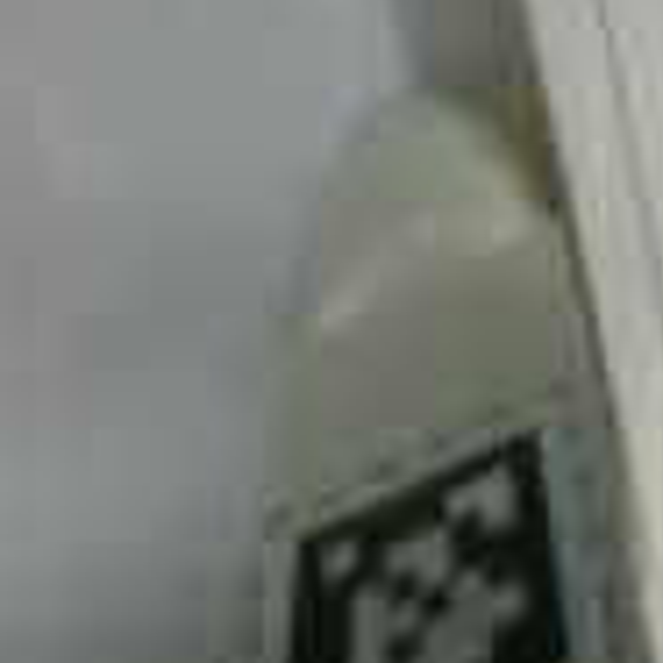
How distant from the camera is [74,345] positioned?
0.510 ft

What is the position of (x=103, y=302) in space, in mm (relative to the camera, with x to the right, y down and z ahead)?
(-30, -2, 154)

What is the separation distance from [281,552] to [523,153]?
6.0cm

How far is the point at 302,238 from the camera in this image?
0.497 ft

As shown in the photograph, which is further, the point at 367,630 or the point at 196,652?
the point at 196,652

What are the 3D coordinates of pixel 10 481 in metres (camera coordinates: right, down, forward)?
(-0.043, 0.011, 0.160)

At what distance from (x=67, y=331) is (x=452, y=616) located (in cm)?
8.5

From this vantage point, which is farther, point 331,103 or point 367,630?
point 331,103

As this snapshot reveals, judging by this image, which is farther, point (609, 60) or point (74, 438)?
point (74, 438)

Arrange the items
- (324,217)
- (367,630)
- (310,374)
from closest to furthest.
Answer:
(367,630), (310,374), (324,217)

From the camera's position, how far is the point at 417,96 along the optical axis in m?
0.147

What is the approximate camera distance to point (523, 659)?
0.256 ft

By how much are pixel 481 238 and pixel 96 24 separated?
0.054 metres

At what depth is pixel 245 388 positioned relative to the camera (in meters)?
0.156

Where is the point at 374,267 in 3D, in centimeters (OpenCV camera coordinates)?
(0.5, -0.4, 12.2)

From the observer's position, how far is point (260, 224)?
151mm

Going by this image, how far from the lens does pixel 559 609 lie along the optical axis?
8.0 centimetres

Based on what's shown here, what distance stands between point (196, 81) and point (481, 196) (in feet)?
0.134

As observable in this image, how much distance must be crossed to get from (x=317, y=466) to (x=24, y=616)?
7.5 centimetres

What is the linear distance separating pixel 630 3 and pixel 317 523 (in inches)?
1.91

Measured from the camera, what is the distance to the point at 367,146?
0.143 m

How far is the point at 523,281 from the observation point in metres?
0.108

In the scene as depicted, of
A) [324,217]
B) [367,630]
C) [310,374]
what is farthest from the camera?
[324,217]
